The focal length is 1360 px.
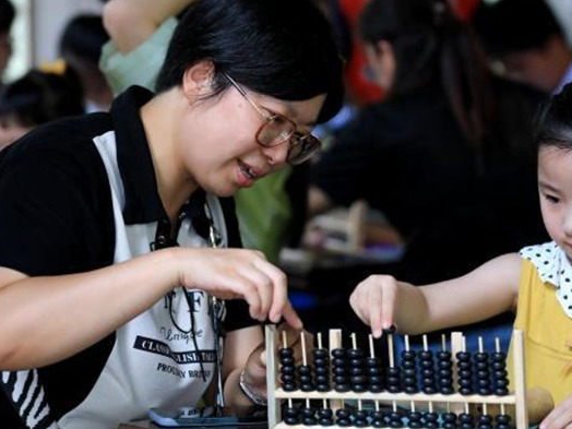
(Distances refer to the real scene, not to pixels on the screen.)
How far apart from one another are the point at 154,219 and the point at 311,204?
2674 mm

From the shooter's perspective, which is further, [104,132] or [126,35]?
[126,35]

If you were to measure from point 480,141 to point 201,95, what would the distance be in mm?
1879

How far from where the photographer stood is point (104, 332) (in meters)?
2.01

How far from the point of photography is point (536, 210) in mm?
3739

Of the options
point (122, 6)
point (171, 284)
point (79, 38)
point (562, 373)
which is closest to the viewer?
point (171, 284)

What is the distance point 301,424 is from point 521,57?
378 cm

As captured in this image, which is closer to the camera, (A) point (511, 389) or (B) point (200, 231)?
(A) point (511, 389)

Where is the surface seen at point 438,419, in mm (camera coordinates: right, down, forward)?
(227, 306, 2015)

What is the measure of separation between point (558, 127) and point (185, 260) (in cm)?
75

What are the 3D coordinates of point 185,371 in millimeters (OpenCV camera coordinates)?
(-174, 271, 2345)

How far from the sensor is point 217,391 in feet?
7.90

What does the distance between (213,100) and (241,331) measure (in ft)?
1.64

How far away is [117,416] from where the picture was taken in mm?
2291

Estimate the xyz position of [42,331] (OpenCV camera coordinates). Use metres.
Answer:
(-0.35, 0.17, 1.99)

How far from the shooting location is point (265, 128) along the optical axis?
87.2 inches

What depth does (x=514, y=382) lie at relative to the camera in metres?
1.98

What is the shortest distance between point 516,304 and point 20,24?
4222 millimetres

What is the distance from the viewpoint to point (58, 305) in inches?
77.9

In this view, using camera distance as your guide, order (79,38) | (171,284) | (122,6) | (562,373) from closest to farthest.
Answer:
1. (171,284)
2. (562,373)
3. (122,6)
4. (79,38)

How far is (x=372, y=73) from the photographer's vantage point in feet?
14.7

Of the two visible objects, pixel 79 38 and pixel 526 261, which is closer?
pixel 526 261

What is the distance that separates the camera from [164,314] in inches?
91.0
